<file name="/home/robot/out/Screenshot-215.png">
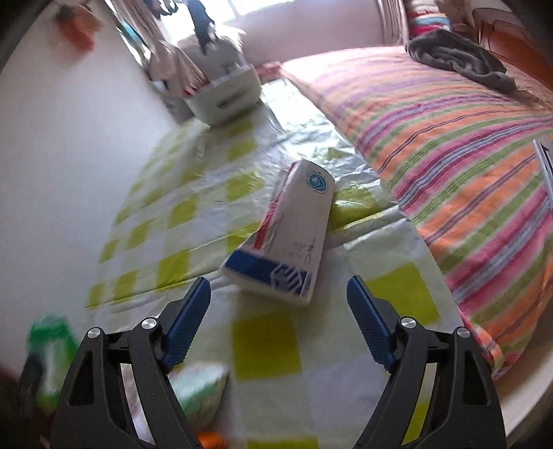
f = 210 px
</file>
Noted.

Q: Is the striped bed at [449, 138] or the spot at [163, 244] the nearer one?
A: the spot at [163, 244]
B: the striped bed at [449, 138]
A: B
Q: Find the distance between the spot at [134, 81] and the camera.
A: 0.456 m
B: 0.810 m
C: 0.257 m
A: B
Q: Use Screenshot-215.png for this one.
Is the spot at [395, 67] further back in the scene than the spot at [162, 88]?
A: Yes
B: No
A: B
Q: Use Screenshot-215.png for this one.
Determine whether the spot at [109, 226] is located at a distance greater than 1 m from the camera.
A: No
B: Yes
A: A
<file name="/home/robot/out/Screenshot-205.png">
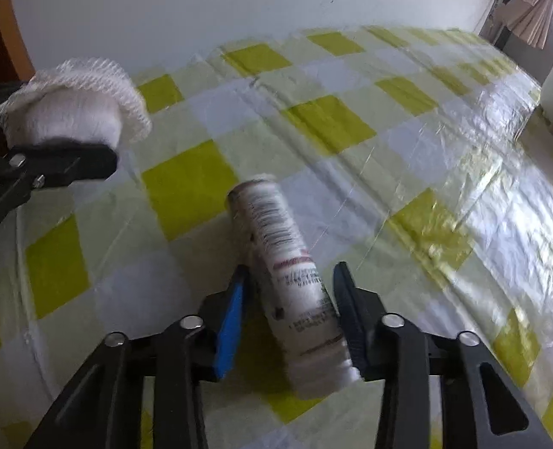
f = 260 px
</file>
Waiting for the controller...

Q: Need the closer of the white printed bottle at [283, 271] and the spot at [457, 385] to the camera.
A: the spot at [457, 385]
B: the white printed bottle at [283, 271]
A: A
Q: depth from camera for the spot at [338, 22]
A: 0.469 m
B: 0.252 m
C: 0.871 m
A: A
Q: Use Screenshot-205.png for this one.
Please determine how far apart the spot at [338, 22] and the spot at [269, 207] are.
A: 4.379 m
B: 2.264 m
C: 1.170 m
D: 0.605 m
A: D
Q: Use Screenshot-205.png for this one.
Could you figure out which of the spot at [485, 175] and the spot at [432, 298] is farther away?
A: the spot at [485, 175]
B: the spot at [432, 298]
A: A
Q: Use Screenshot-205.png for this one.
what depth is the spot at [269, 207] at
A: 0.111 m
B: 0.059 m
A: A
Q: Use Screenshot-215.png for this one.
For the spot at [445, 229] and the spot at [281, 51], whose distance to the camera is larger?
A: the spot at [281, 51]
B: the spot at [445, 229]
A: A
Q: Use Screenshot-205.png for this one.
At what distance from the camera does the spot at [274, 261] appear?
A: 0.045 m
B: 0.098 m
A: B
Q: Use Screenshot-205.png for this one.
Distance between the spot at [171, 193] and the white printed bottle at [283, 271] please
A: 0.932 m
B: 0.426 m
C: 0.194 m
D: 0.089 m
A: D
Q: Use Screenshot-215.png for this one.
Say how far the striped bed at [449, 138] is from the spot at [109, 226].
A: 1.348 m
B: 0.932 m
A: B
